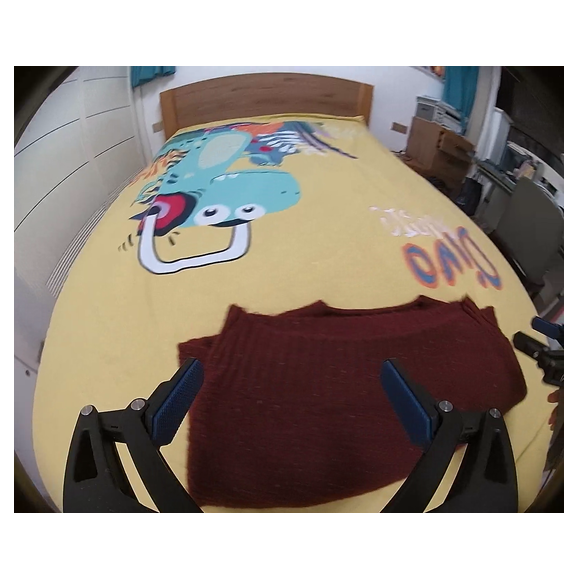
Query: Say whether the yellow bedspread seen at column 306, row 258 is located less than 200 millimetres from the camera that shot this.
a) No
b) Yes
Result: a) No
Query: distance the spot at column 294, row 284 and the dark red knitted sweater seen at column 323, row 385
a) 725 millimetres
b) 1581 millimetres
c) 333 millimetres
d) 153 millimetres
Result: d) 153 millimetres
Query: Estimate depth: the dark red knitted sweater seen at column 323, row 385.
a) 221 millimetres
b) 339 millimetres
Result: a) 221 millimetres
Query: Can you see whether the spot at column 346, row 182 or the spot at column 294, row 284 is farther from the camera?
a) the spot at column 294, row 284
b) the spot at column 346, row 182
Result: b) the spot at column 346, row 182
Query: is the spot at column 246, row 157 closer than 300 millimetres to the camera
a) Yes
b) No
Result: b) No
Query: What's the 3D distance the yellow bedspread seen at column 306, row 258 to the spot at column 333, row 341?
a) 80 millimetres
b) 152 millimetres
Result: b) 152 millimetres
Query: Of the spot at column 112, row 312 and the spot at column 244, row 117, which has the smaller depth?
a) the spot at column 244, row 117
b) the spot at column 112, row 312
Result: b) the spot at column 112, row 312
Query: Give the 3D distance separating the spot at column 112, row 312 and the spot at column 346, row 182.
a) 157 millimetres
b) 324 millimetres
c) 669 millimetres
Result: c) 669 millimetres
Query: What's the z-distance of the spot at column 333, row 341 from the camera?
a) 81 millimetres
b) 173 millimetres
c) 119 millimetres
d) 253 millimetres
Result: d) 253 millimetres
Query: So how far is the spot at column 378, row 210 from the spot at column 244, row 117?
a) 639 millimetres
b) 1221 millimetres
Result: b) 1221 millimetres
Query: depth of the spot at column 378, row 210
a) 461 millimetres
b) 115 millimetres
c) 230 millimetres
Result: a) 461 millimetres
